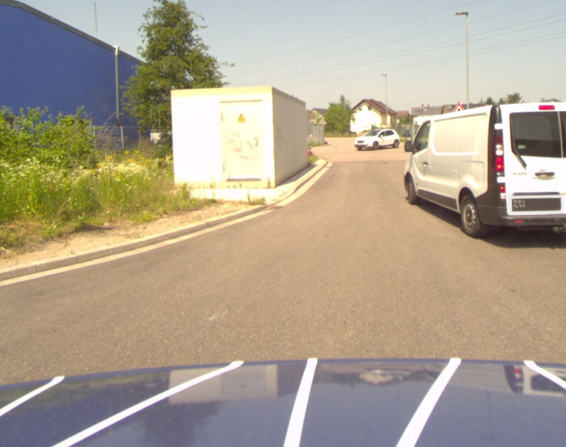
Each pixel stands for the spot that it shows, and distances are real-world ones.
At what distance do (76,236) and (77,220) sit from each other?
79 cm

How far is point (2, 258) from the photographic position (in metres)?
6.35

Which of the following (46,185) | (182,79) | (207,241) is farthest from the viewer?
(182,79)

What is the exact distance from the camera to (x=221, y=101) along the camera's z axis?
1174 centimetres

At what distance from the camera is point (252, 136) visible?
38.9 ft

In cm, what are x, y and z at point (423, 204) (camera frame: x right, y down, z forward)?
(286, -38, 845)

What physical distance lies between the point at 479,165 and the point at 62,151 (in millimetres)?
12516

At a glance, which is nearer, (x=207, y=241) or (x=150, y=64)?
(x=207, y=241)

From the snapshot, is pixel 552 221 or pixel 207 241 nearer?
pixel 552 221

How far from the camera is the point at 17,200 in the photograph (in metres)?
7.68

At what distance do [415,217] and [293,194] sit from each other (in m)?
4.32

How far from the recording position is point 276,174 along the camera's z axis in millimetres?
12107

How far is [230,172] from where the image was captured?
12186mm

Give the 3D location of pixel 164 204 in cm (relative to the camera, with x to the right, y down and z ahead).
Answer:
(-263, -48, 980)

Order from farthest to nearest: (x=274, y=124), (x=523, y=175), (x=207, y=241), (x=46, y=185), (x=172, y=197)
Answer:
(x=274, y=124) → (x=172, y=197) → (x=46, y=185) → (x=207, y=241) → (x=523, y=175)

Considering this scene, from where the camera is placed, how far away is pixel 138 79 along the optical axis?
23.8 meters

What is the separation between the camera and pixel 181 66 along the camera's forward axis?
73.7 feet

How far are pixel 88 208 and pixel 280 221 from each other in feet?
12.9

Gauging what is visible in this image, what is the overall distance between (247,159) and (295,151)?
3.71 meters

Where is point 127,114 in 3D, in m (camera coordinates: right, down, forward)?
(-9.87, -7.01, 26.97)

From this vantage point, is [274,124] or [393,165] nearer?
[274,124]

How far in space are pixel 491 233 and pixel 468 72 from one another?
17.7 metres

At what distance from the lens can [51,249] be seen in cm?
704
